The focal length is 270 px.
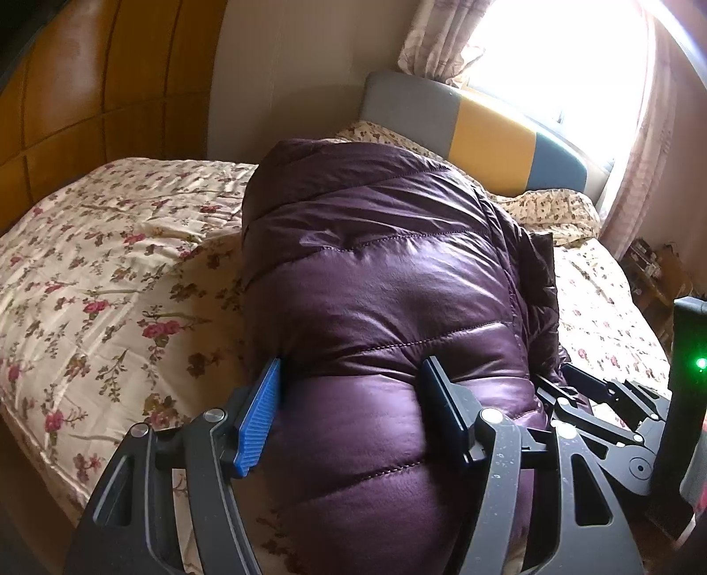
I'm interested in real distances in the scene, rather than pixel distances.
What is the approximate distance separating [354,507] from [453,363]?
0.256 ft

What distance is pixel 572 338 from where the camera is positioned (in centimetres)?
29.1

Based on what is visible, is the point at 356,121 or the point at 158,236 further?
the point at 356,121

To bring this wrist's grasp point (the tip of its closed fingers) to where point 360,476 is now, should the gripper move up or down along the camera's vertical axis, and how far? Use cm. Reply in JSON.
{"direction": "down", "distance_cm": 2.3}

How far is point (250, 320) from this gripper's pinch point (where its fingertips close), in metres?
0.063

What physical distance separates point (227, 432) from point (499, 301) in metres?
0.148

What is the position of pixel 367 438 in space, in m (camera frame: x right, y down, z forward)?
(0.005, 0.048, 0.083)

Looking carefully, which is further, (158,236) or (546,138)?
(546,138)

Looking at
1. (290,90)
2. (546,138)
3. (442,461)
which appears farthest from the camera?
(290,90)

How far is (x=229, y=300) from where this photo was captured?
20.9cm

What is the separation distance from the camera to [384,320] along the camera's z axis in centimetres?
12.1

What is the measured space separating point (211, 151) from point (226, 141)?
141 millimetres

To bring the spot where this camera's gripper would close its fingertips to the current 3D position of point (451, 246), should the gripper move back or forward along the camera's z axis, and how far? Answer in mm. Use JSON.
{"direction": "forward", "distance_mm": 26}

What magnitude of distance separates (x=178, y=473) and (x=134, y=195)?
453 millimetres

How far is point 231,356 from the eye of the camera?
171 millimetres

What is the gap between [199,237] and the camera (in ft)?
0.882

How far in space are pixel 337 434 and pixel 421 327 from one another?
6.2 cm

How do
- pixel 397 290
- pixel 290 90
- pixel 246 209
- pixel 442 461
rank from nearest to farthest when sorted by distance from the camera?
pixel 442 461 < pixel 397 290 < pixel 246 209 < pixel 290 90

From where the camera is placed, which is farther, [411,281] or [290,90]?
[290,90]

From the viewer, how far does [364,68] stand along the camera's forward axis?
0.994m

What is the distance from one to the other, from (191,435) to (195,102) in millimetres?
1716

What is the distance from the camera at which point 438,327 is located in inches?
4.90

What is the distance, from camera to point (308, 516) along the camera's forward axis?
69 millimetres

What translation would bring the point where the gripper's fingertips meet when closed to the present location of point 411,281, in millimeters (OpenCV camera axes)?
(29, -42, 4)

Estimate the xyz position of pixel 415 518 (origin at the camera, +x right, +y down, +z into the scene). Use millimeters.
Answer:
(19, 68, 61)

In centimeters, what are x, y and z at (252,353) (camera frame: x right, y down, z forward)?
(-5.4, 3.1, 13.7)

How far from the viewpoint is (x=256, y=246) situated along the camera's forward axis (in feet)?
0.545
